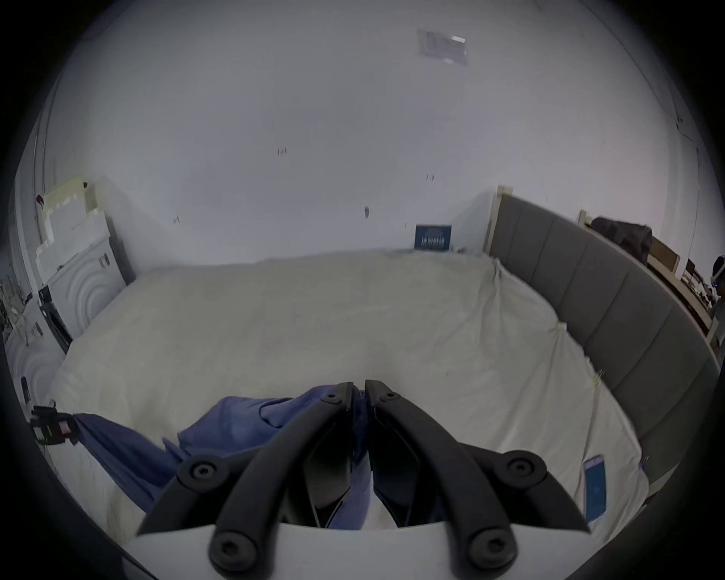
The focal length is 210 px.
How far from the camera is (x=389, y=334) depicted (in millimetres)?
508

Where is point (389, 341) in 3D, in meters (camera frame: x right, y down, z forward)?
(0.062, 0.120, 0.490)

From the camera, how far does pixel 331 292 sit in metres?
0.663

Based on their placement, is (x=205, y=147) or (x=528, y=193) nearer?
(x=205, y=147)

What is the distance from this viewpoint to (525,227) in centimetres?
61.8

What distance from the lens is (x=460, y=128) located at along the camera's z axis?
0.671 meters

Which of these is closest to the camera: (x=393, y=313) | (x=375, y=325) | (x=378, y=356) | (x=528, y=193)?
(x=378, y=356)

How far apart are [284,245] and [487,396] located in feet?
3.068

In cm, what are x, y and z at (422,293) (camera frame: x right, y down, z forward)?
(18.1, 0.9, 63.8)

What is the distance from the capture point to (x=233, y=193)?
770 mm

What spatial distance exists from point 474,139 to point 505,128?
0.192 m

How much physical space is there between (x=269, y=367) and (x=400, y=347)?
298 mm

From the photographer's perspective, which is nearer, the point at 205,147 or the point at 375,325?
the point at 375,325

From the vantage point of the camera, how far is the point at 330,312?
58.3cm

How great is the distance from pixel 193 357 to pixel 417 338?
57.7 centimetres

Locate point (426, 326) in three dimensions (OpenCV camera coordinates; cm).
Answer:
(16.0, 9.1, 52.2)

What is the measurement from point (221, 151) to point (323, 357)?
0.928 m

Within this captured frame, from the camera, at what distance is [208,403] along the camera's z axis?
1.102 ft

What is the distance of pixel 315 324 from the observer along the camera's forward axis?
21.41 inches

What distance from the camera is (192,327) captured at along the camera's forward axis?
1.713 feet

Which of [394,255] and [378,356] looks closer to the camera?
[378,356]

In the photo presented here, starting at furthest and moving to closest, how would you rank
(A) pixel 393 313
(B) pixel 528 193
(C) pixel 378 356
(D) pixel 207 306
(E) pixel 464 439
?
1. (B) pixel 528 193
2. (D) pixel 207 306
3. (A) pixel 393 313
4. (C) pixel 378 356
5. (E) pixel 464 439

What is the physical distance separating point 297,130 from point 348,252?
0.560 meters
